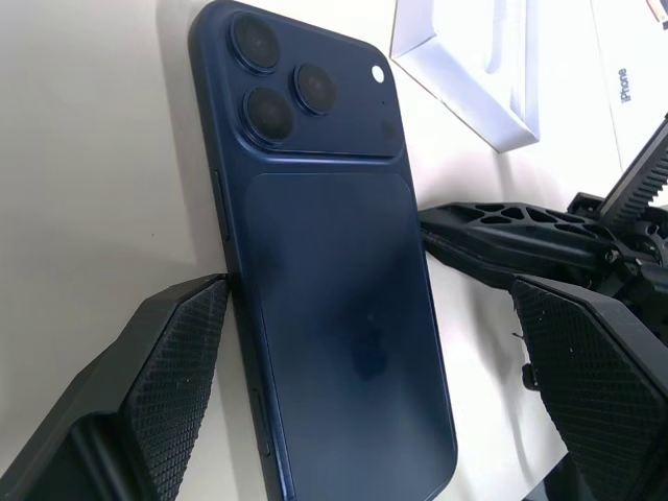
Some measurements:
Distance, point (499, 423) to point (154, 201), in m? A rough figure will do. 0.16 metres
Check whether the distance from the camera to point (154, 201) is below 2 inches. no
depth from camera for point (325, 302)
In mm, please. 109 millimetres
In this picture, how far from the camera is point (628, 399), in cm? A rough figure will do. 6 centimetres
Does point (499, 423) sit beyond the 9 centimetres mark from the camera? yes
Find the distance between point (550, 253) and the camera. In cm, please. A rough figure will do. 14 centimetres
